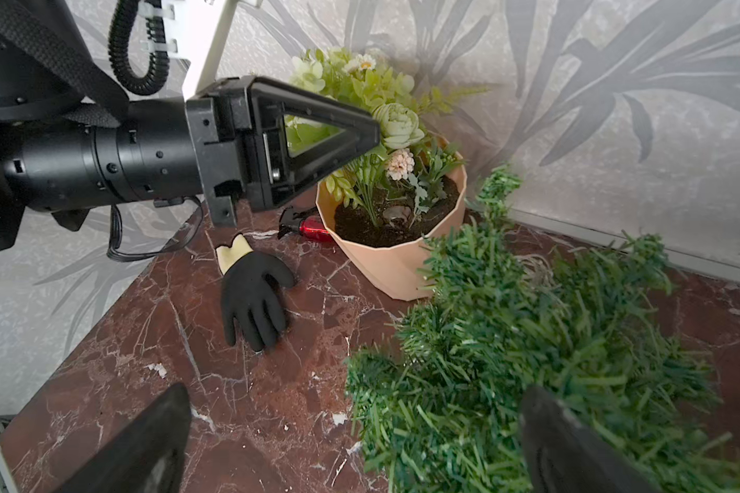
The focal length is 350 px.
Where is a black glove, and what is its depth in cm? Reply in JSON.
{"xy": [250, 302], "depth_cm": 60.2}
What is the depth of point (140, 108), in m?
0.199
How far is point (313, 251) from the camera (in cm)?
66.3
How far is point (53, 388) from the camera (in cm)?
65.0
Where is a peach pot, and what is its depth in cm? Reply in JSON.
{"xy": [389, 265], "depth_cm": 43.3}
